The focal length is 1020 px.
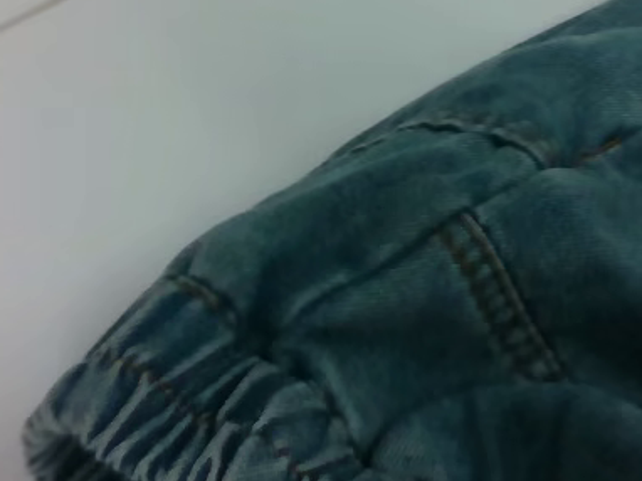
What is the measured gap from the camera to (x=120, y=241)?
0.29 meters

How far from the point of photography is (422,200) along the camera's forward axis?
245 mm

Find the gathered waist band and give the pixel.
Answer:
(274, 466)

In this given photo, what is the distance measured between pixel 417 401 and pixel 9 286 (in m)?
0.12

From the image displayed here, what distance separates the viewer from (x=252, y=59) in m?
0.33

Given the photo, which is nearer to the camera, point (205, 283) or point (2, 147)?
point (205, 283)

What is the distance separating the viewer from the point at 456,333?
23.8 cm

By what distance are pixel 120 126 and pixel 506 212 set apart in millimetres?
130

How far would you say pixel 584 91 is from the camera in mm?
275

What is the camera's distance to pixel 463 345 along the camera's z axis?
0.24 metres

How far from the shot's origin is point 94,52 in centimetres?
33.3

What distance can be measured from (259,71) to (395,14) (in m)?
0.05

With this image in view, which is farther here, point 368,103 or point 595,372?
point 368,103

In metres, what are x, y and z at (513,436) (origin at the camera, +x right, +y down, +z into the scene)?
(0.043, 0.043, 0.230)

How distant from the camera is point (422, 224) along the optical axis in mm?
243

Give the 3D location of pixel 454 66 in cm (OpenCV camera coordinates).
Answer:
(4.3, -5.6, 32.9)

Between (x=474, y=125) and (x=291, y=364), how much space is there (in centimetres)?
8.0

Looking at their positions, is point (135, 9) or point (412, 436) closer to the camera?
point (412, 436)
